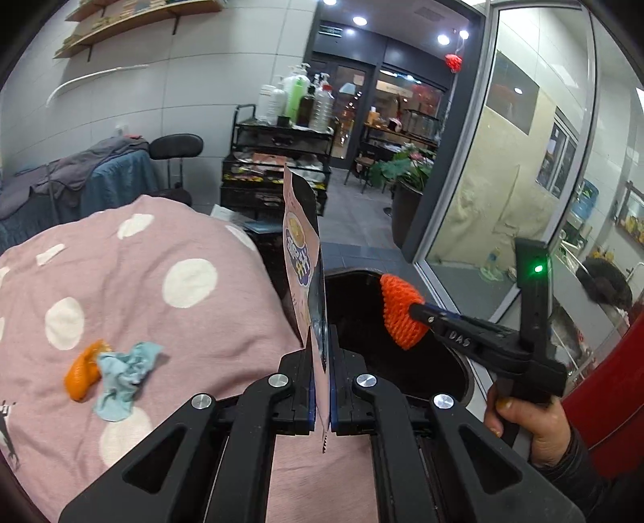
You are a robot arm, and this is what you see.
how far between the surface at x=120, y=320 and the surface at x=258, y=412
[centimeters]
26.4

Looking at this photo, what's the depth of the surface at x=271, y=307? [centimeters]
27.9

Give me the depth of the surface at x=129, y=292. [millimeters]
228

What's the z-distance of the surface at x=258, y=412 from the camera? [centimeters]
6.1

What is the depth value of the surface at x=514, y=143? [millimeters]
1189

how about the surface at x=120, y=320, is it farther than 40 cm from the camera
No

